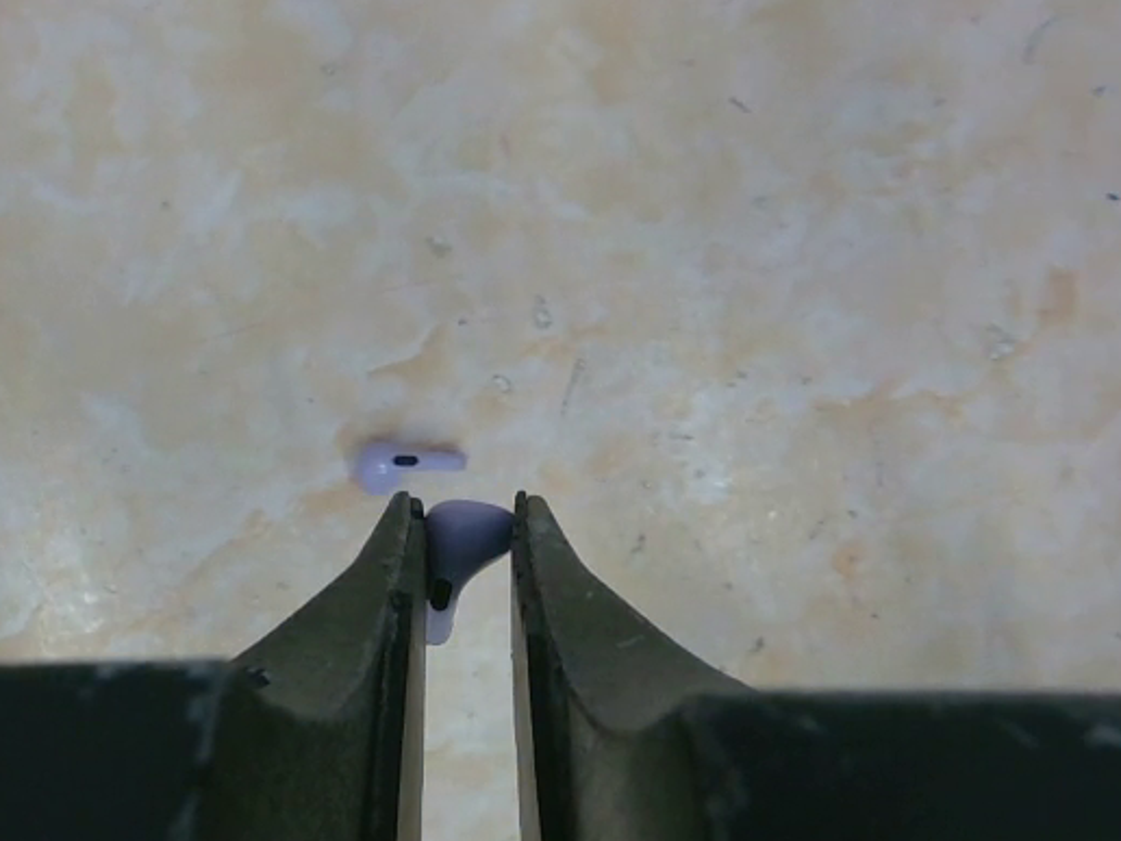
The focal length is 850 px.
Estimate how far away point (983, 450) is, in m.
0.282
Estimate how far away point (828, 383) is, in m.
0.276
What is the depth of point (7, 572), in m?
0.257
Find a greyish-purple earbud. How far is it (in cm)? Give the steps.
Position in the image: (383, 463)
Endpoints: (355, 468), (463, 468)
Apparent span = 463 - 355 = 108 px
True span: about 3.4 cm
Depth = focal length * true span / apparent span = 850 * 3.4 / 108 = 26.8 cm
